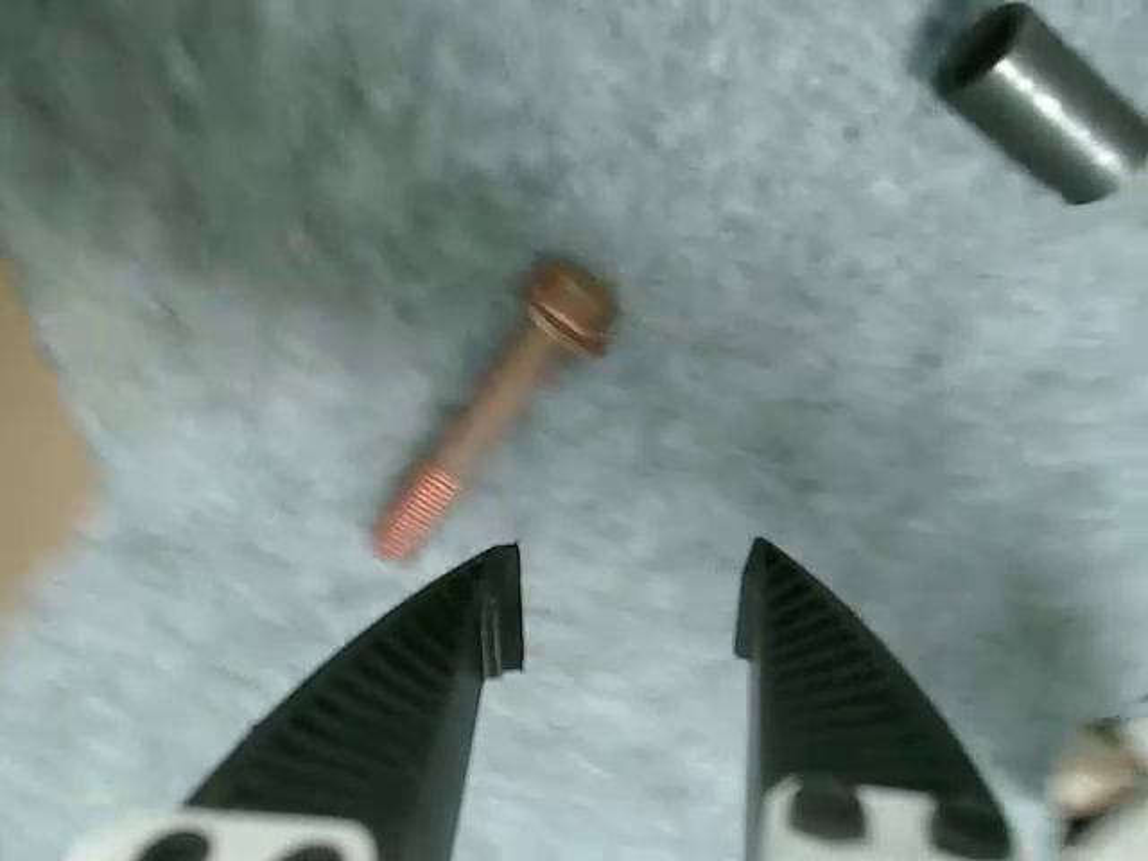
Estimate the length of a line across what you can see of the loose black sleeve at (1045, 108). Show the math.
True span ≈ 3.7 cm
Endpoints: (966, 34), (1124, 182)
Apparent span = sqrt((1124 - 966)^2 + (182 - 34)^2) = 216 px
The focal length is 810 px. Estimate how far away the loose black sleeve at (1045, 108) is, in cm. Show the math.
Depth = focal length * true span / apparent span = 810 * 3.7 / 216 = 13.9 cm
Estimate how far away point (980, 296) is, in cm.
16.4
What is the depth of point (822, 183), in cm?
15.3
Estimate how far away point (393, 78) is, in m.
0.140
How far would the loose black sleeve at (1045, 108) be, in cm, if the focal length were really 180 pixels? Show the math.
Depth = focal length * true span / apparent span = 180 * 3.7 / 216 = 3.1 cm
